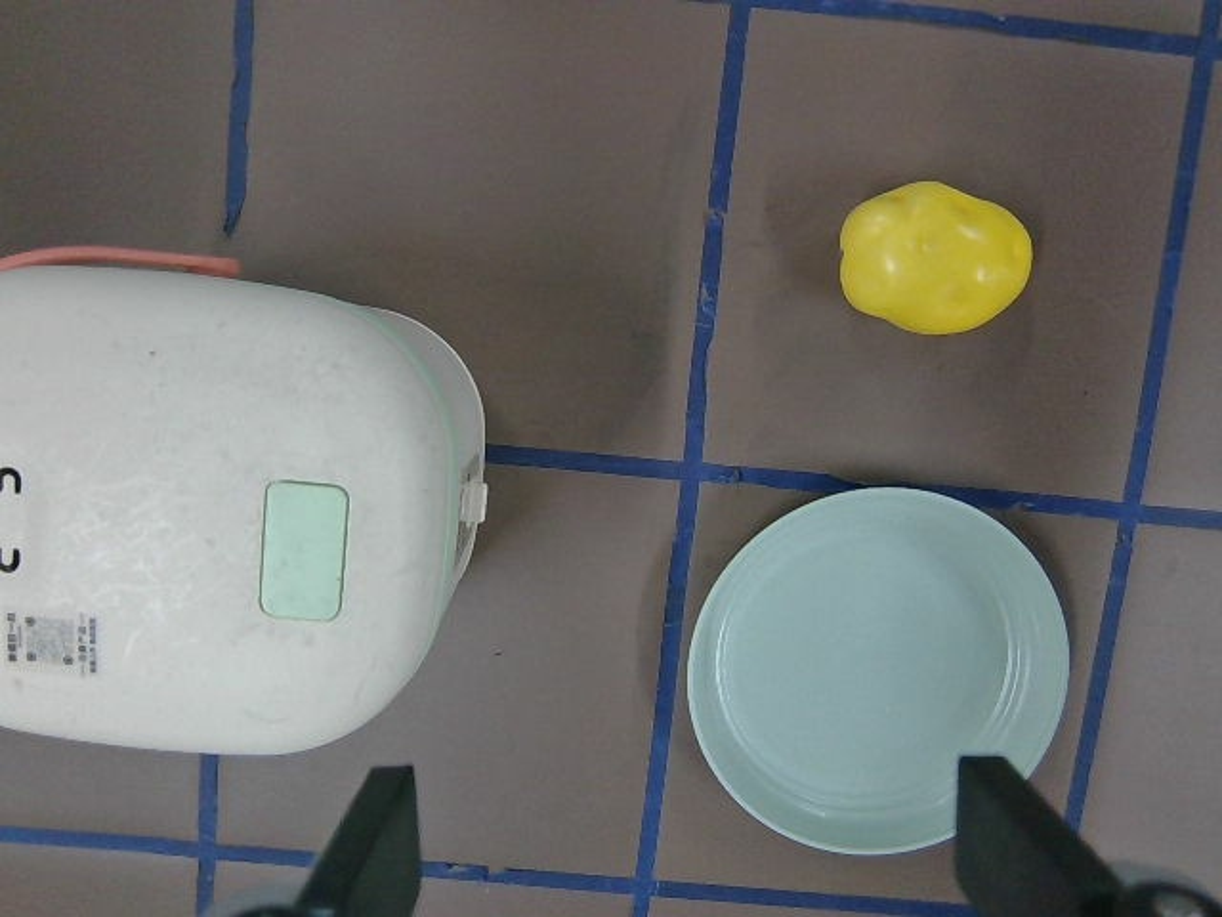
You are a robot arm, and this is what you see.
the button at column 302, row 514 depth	28 cm
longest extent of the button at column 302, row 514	4 cm
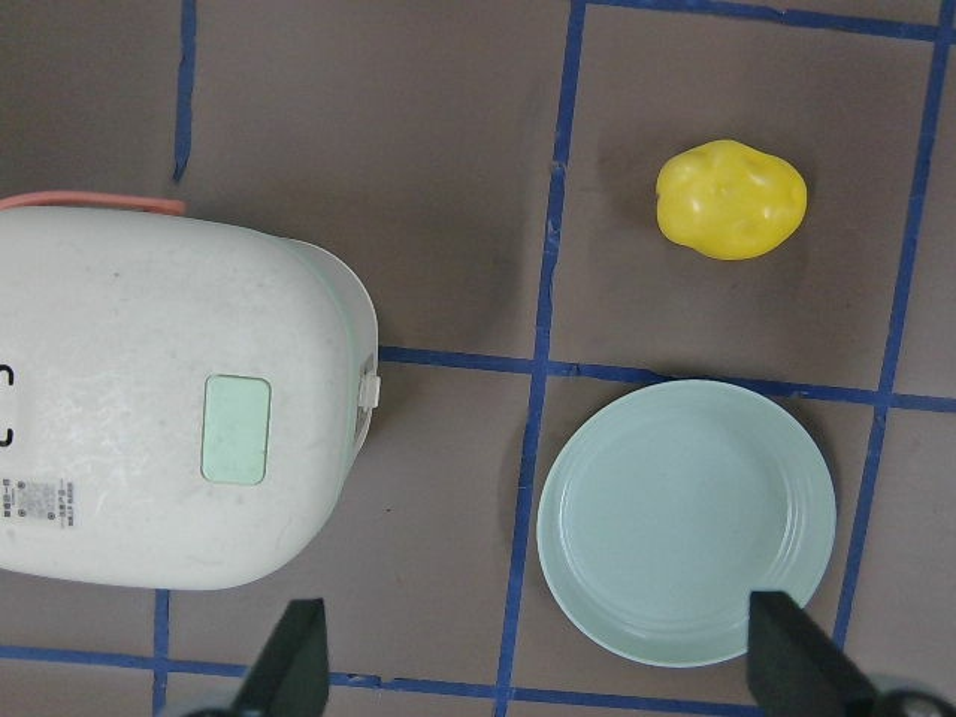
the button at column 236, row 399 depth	28 cm
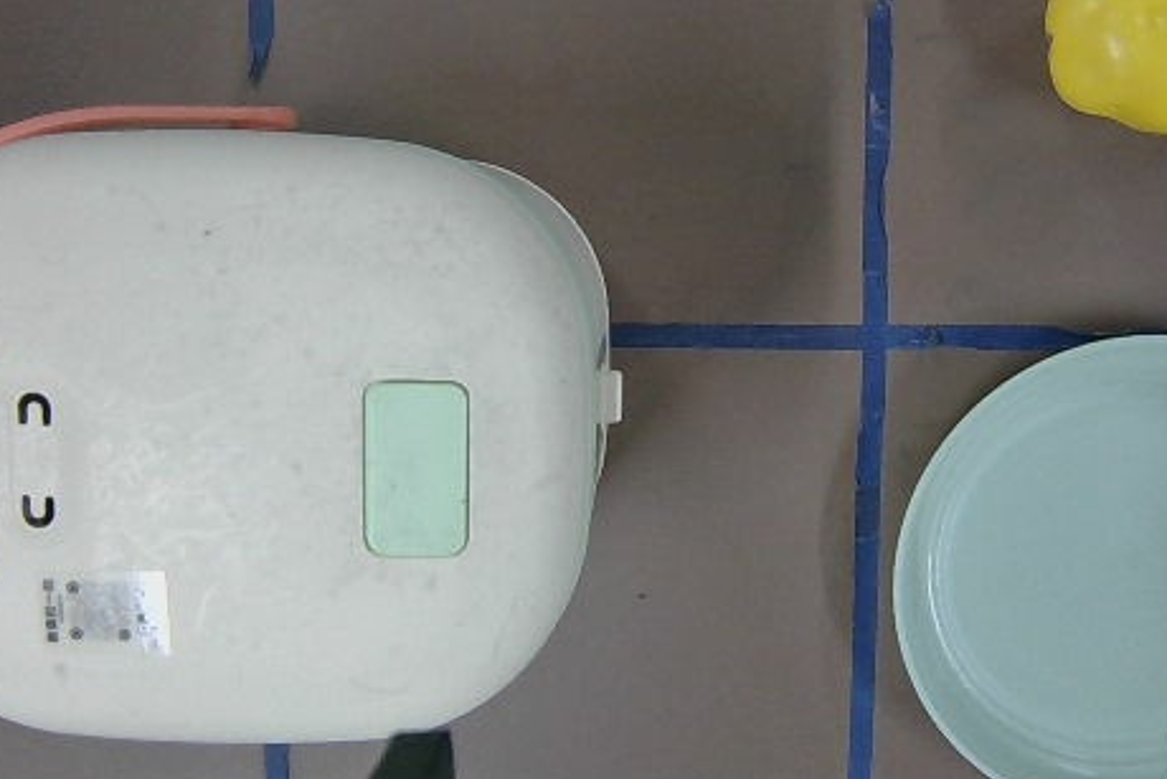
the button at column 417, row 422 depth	29 cm
